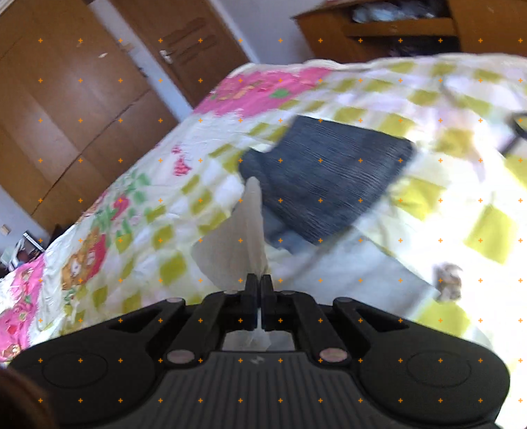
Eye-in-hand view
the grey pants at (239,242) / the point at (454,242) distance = 8.7 inches
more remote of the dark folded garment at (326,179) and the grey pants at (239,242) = The dark folded garment
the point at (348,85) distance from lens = 21.5 inches
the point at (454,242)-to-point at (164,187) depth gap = 19.1 inches
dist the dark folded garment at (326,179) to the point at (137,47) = 111.4 inches
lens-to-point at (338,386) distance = 1.8 inches
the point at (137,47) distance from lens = 82.5 inches
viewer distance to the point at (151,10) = 76.4 inches
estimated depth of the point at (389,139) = 12.9 inches
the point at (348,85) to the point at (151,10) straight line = 107.5 inches
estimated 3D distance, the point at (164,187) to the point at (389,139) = 23.4 inches
